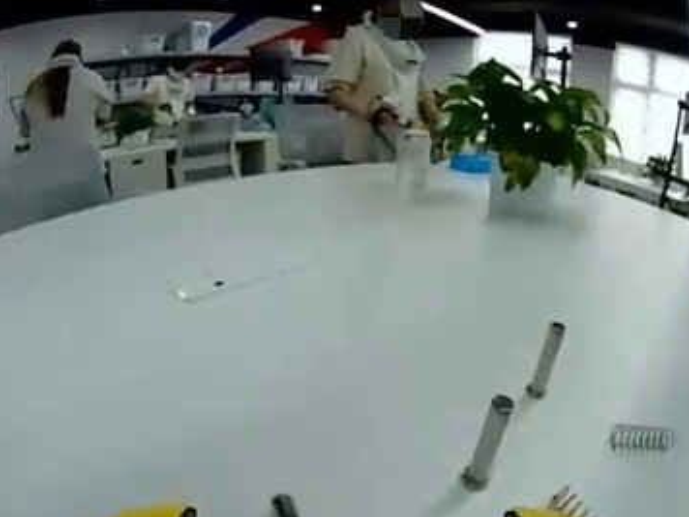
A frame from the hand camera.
i need the depth for the point at (626, 45)
Answer in centimetres. Round it. -> 391 centimeters.
Let me know the depth of the point at (60, 392). Answer in centimetres. Round it. -> 24 centimeters.
Please estimate how far the point at (86, 318) lies from the point at (316, 260). Answer in centimetres. Round it. -> 27 centimeters.
Tell me the distance between the camera and the point at (357, 415). Answer in centimetres. Round it. -> 25 centimeters.
From the camera, how far is the point at (227, 272), in centimetres? Round it. -> 46 centimeters.
